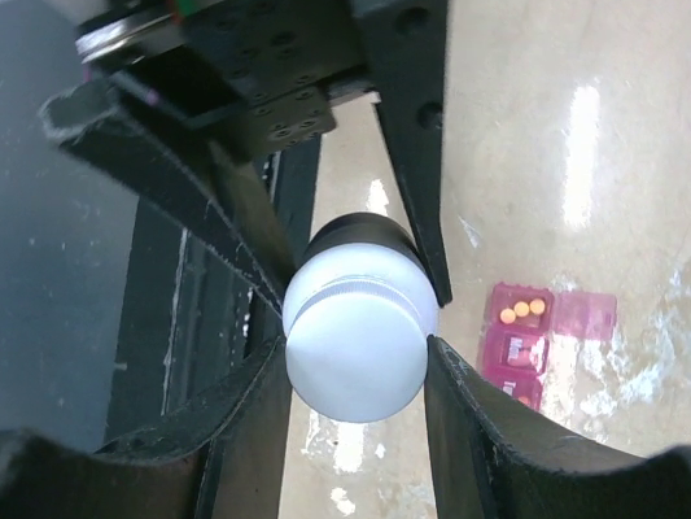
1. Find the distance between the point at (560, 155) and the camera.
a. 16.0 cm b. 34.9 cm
b. 34.9 cm
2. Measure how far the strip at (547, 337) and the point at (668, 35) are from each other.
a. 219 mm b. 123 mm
a. 219 mm
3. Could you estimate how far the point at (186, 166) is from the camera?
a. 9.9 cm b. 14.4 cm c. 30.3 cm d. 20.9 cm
b. 14.4 cm
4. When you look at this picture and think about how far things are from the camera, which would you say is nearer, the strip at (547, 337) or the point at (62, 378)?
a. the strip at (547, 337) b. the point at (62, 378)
a. the strip at (547, 337)
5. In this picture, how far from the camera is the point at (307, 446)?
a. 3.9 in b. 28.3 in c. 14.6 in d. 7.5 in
c. 14.6 in
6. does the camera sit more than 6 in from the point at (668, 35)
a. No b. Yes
b. Yes
